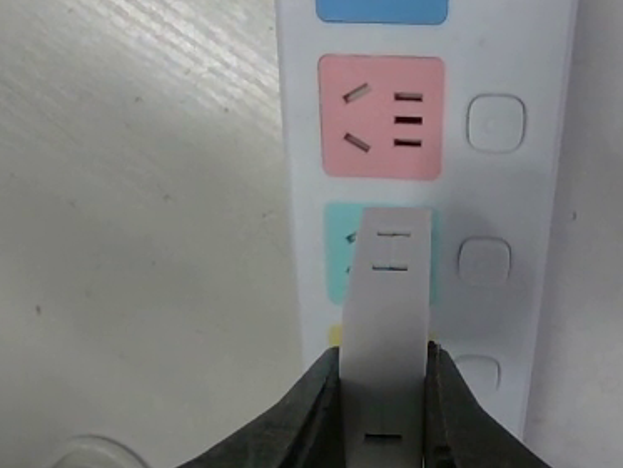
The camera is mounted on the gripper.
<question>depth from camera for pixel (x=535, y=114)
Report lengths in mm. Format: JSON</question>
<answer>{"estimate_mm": 171}</answer>
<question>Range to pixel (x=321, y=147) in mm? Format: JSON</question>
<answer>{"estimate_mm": 189}</answer>
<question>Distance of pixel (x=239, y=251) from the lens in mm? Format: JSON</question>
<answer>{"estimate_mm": 242}</answer>
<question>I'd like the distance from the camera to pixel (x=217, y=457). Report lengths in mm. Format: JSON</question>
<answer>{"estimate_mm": 83}</answer>
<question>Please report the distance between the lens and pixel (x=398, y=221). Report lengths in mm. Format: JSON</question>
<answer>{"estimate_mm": 148}</answer>
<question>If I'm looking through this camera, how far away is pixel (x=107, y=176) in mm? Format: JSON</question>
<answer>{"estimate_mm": 241}</answer>
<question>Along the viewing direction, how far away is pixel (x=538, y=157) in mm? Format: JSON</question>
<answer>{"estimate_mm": 176}</answer>
